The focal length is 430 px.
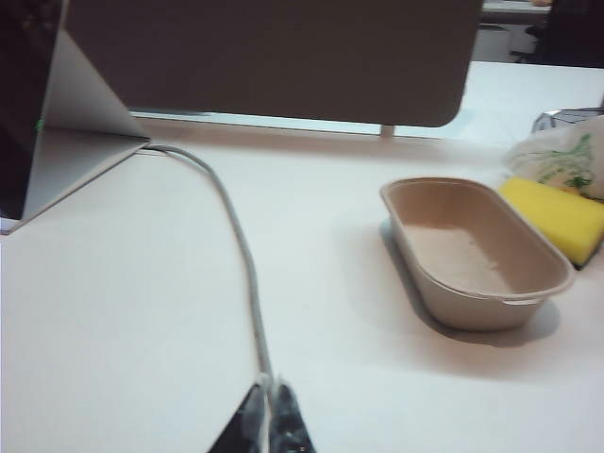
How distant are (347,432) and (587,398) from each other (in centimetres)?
16.2

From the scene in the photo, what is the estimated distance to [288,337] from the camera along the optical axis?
31.9 cm

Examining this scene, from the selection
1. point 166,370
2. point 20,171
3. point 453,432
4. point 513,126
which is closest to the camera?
point 453,432

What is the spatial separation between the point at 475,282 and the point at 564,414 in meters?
0.130

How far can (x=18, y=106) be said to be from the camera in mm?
452

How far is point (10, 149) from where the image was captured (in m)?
0.453

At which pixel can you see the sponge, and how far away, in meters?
(557, 215), 0.427 meters

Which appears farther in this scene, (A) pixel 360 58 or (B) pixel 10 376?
(A) pixel 360 58

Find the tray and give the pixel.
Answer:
(472, 250)

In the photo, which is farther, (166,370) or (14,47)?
(14,47)

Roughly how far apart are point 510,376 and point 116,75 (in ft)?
2.333

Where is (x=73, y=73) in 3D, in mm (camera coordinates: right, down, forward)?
(-256, -167, 470)

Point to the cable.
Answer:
(250, 264)

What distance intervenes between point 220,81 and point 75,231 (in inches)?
13.93

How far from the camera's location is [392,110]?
0.651 metres

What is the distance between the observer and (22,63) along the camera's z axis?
0.451 m

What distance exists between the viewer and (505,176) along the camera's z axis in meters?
0.558

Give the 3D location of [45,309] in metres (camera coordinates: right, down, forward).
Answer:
(-0.203, 0.064, 0.334)

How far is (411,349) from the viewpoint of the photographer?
0.313 metres

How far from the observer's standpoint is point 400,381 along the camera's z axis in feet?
0.948
